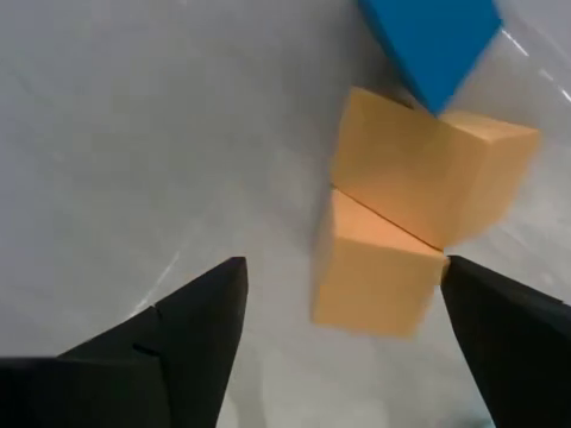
Prompt: How far is the orange blocks at 415,226 from me, looking through this camera?
Options: 0.105 meters | 0.049 meters | 0.023 meters | 0.011 meters
Response: 0.105 meters

Prompt: How far is the spot at pixel 411,263 from me, looking through this camera?
Options: 0.102 meters | 0.064 meters
Response: 0.102 meters

Prompt: How far is the spot at pixel 452,384 from me, looking through this camera?
Options: 0.099 meters | 0.164 meters
Response: 0.164 meters

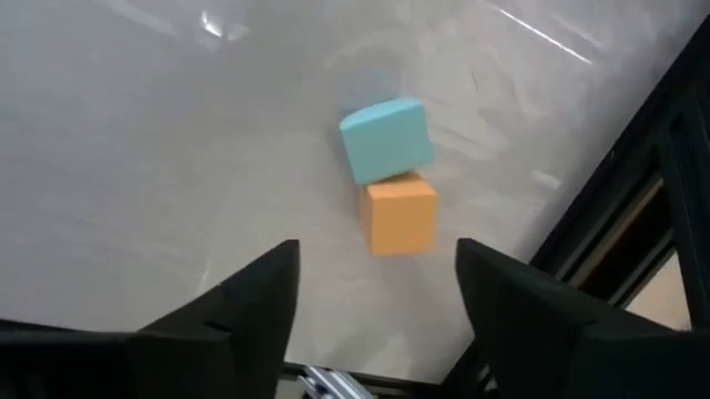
Prompt: How far is the spot at pixel 377,43 from me, looking through this camera?
Options: 0.160 meters | 0.033 meters | 0.073 meters | 0.350 meters
Response: 0.160 meters

Prompt: How far is the pale teal block at 386,135 from me, looking through this camera?
Options: 0.235 meters | 0.160 meters
Response: 0.160 meters

Prompt: How far is the dark frame rail at 621,211 from me, looking through this camera?
Options: 0.352 meters | 0.067 meters | 0.202 meters | 0.116 meters
Response: 0.202 meters

